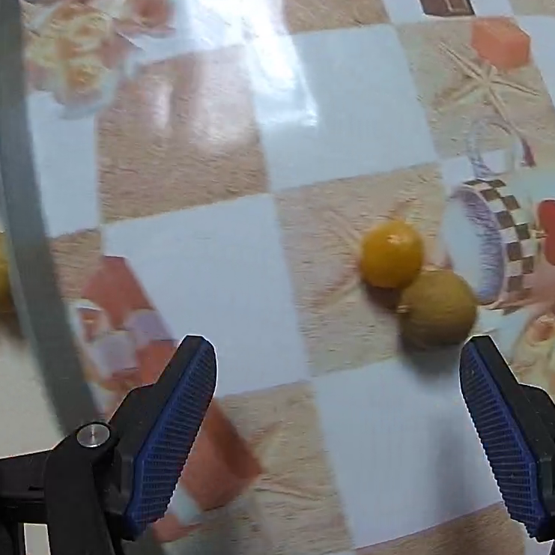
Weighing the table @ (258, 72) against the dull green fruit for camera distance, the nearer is the dull green fruit.
